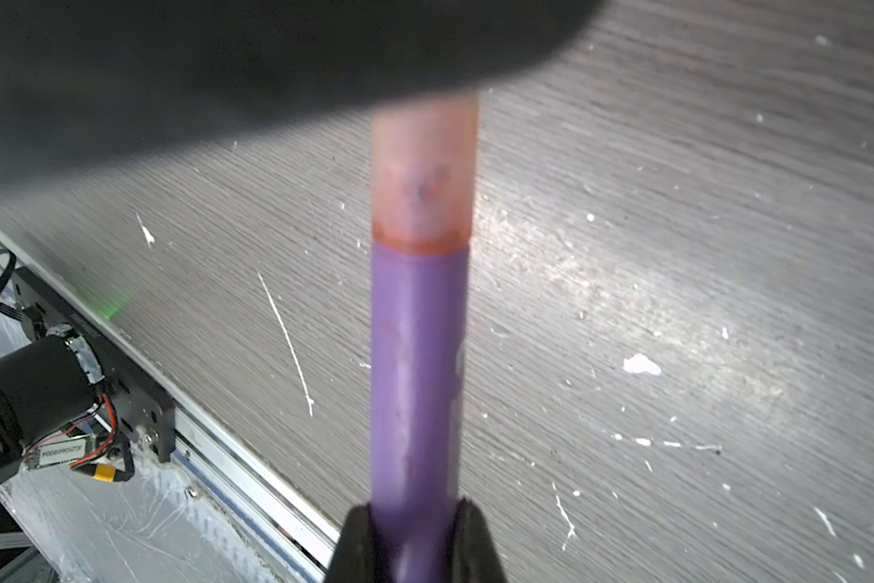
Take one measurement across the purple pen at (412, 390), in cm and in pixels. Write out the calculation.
Actual span ~ 1.3 cm
Edges: (372, 389), (462, 392)
Span in the image = sqrt((462 - 372)**2 + (392 - 389)**2) = 90 px
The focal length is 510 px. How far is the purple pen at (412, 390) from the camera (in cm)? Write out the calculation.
Distance = focal length * actual span / span in the image = 510 * 1.3 / 90 = 7.4 cm
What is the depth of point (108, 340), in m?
0.388
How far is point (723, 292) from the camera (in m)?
0.148
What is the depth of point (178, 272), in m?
0.308
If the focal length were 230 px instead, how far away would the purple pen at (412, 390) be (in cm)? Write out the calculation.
Distance = focal length * actual span / span in the image = 230 * 1.3 / 90 = 3.3 cm
